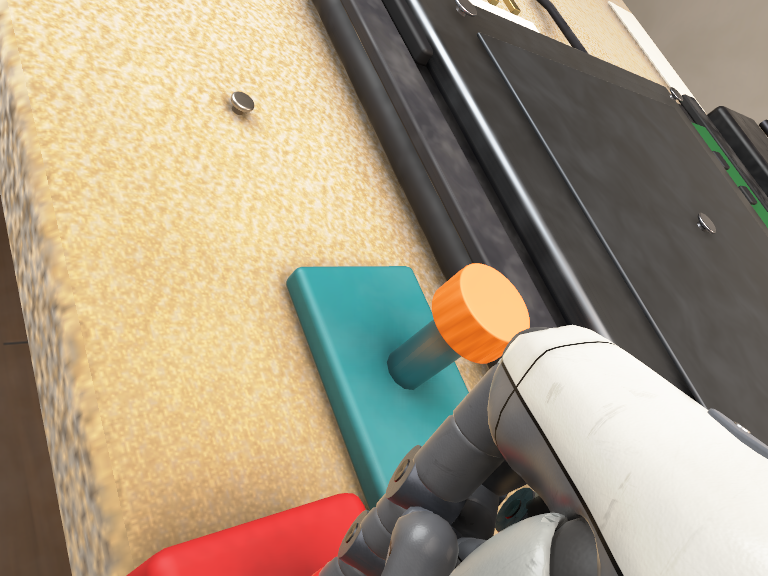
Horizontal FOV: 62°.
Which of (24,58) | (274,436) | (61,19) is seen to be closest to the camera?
(274,436)

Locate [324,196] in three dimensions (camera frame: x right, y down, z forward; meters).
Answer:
(-0.039, -0.060, 0.420)

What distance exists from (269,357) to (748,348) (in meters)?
0.412

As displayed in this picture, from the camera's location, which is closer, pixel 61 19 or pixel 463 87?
pixel 61 19

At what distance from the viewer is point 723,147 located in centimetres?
96.5

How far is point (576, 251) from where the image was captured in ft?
1.484

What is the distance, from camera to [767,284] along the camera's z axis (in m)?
0.652

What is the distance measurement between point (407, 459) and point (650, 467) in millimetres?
83

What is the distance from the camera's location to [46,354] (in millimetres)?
294

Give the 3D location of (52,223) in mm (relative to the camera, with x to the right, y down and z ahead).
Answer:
(-154, -30, 297)

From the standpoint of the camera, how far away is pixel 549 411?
0.368ft

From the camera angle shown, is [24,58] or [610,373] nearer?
[610,373]

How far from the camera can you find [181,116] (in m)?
0.382

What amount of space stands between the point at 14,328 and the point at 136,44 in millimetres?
778

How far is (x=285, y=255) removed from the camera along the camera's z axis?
0.370 m

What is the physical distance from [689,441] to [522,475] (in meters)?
0.036

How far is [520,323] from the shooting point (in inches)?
12.00

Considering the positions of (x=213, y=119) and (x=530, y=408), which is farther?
(x=213, y=119)

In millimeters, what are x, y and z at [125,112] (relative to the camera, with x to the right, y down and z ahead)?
(-144, -98, 357)

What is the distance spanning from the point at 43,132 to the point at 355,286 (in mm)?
177

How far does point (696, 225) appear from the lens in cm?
62.1

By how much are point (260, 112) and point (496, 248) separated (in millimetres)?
182

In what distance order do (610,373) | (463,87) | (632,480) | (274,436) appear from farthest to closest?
(463,87), (274,436), (610,373), (632,480)
